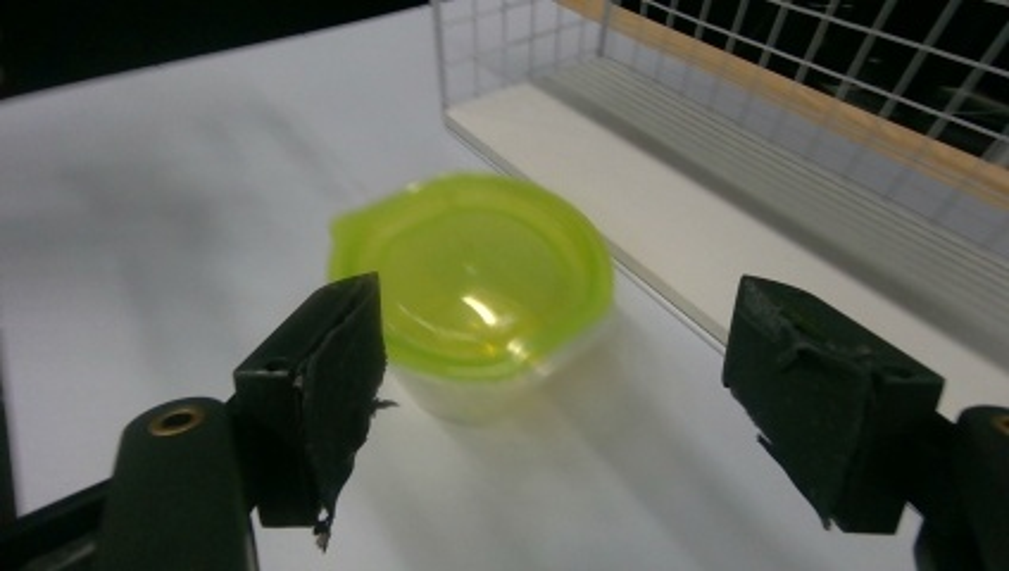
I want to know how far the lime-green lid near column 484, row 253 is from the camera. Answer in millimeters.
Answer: In camera coordinates, the lime-green lid near column 484, row 253 has a depth of 206 mm.
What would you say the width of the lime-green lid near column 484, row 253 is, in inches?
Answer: A gripper closing on the lime-green lid near column 484, row 253 needs an opening of about 4.0 in.
